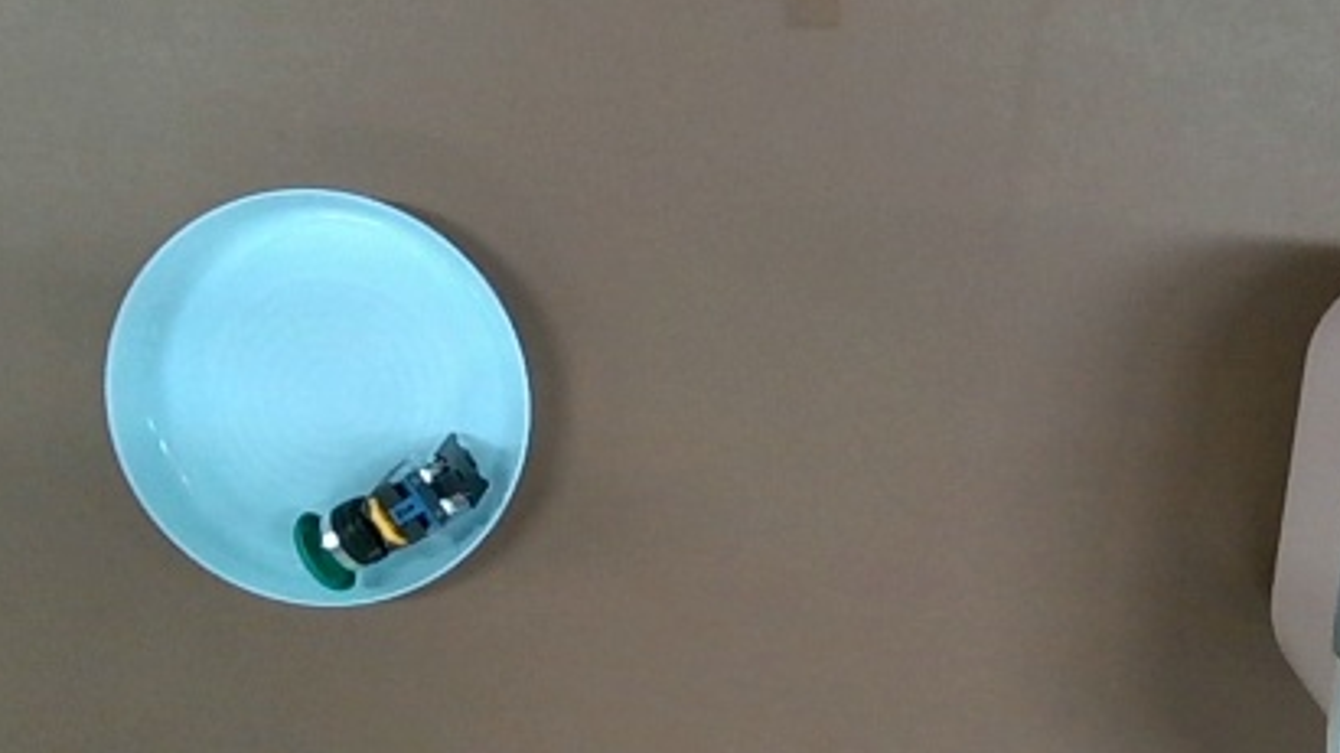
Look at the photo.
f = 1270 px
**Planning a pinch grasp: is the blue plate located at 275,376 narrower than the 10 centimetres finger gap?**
No.

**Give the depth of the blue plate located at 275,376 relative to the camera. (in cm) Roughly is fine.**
56 centimetres.

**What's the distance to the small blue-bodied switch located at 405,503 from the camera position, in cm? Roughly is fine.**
53 centimetres.

